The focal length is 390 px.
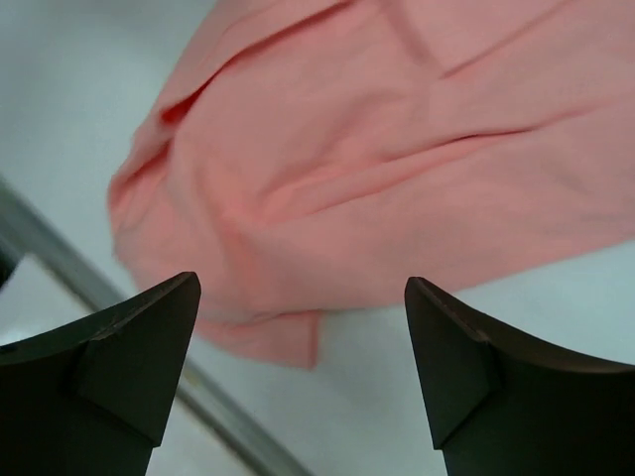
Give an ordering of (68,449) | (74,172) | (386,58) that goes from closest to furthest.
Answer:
(68,449), (386,58), (74,172)

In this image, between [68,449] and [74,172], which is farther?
[74,172]

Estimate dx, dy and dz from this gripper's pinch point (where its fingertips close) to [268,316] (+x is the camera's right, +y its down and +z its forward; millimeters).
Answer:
(-30, 37, 138)

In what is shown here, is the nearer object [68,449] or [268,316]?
[68,449]

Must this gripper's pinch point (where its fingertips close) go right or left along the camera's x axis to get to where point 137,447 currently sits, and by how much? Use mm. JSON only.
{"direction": "left", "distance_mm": 41}

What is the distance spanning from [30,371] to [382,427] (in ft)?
0.847

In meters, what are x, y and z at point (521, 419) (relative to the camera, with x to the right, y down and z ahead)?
(0.036, 0.031, 0.067)

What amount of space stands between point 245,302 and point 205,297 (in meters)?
0.032

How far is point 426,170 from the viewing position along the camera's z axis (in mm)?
259

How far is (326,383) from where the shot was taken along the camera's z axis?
0.283 meters

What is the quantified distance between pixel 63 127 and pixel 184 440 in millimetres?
273

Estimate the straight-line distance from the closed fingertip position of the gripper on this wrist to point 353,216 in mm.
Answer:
131

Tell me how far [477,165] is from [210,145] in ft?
0.622

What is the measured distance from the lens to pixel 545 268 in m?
0.249

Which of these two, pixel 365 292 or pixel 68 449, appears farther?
pixel 365 292

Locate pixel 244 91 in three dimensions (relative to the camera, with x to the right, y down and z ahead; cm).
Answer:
(-5.4, -11.1, 28.3)

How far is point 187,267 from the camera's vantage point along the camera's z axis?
300 mm

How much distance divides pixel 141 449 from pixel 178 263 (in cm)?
21.0

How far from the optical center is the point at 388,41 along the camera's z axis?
0.260m

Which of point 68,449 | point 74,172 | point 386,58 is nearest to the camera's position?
point 68,449

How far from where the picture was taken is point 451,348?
0.101 metres

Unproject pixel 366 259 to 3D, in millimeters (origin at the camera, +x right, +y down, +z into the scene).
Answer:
(34, 11, 272)

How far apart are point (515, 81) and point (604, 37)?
0.181 feet

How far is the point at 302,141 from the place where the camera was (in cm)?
27.6

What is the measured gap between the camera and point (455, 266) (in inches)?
10.23

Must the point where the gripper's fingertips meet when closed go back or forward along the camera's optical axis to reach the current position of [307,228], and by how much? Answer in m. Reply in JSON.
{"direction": "forward", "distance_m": 0.130}

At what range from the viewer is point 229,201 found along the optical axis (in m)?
0.290
